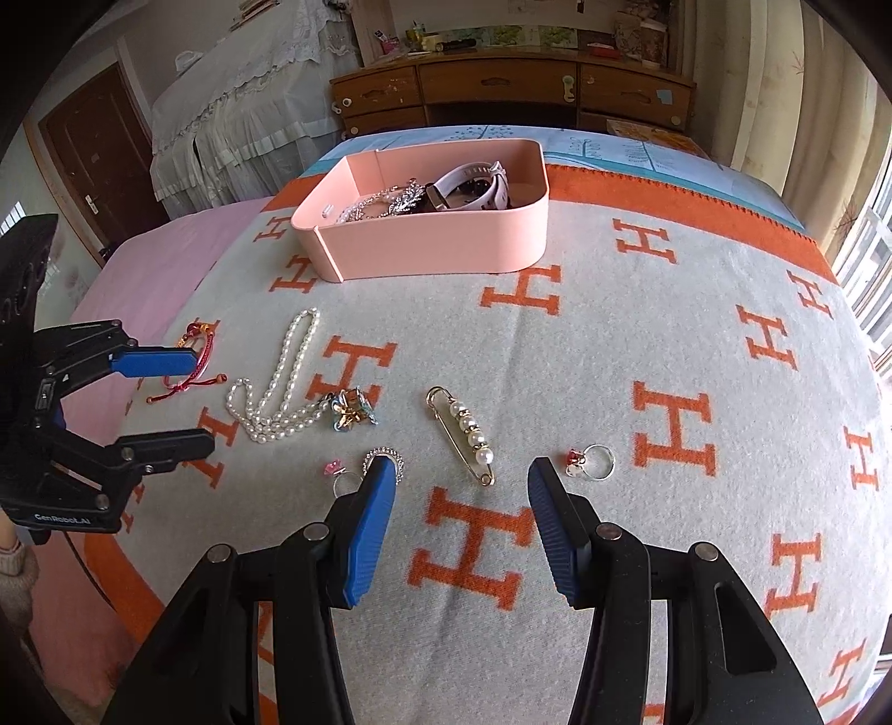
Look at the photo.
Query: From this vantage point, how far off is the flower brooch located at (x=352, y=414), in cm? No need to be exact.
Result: 16
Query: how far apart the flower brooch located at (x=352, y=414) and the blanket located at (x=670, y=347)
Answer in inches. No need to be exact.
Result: 7
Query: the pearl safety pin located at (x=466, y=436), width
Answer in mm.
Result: 16
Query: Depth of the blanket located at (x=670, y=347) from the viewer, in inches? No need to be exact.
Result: 7
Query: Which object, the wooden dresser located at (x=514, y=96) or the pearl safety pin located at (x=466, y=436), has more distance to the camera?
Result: wooden dresser
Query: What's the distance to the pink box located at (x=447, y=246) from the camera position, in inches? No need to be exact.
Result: 8
